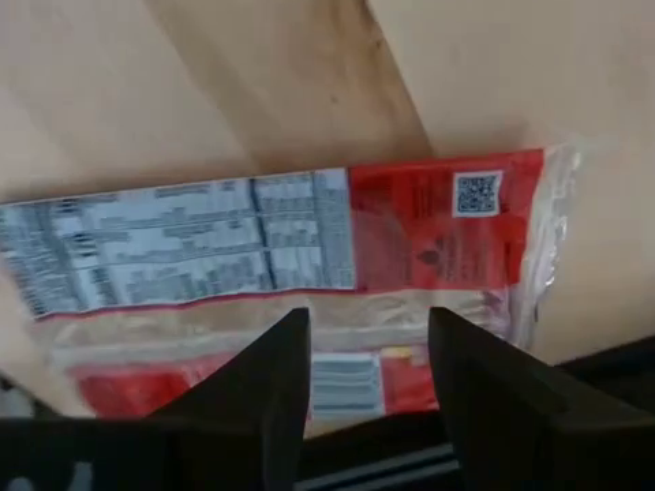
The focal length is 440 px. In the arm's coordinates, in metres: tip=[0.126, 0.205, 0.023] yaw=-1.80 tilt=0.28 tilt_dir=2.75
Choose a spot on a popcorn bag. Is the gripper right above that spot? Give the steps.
Popcorn bag: at (158, 272)
Spot straight below the gripper: (373, 265)
Offset right in the image ≈ -0.063 m
Offset up in the image ≈ -0.004 m
Image right, in the arm's axes = (cos(yaw), sin(yaw)) = (cos(-1.80), sin(-1.80)) = (-0.227, -0.974)
Image up, in the arm's axes = (-sin(yaw), cos(yaw)) = (0.974, -0.227)
Move = offset right · image right + offset up · image up = -0.063 · (-0.227, -0.974) + (-0.004) · (0.974, -0.227) = (0.010, 0.062) m
New position = tip + move = (0.126, 0.205) + (0.010, 0.062) = (0.136, 0.267) m
Length of the move = √(0.010² + 0.062²) = 0.063 m
Lined up (within 0.02 m)? 0.063 ≥ 0.02, so no
